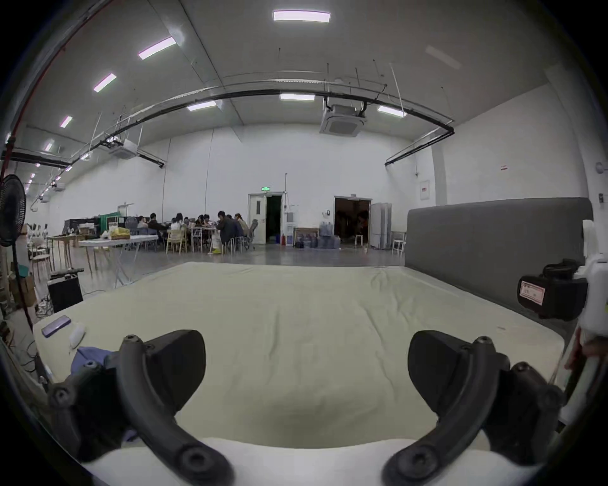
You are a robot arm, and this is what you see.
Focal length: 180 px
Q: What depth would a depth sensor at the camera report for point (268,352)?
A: Looks like 41.6 centimeters.
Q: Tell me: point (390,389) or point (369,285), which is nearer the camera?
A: Pretty sure it's point (390,389).
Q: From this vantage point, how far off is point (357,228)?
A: 790.8 centimeters.
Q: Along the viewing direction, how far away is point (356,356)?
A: 39.8 centimeters, roughly.
